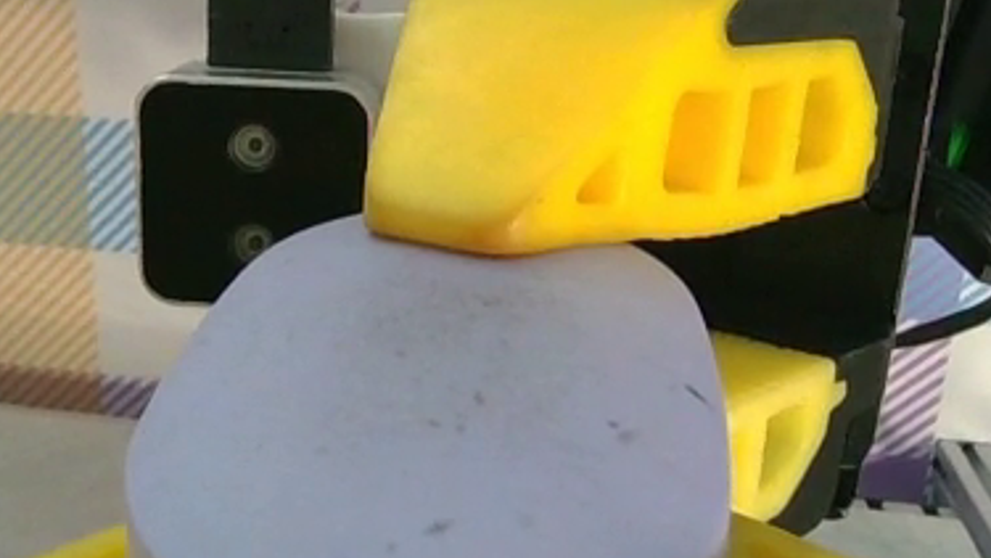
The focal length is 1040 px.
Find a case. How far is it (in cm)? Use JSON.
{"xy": [442, 469], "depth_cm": 6.0}
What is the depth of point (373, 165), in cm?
9.2
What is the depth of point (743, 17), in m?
0.097
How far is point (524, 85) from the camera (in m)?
0.093
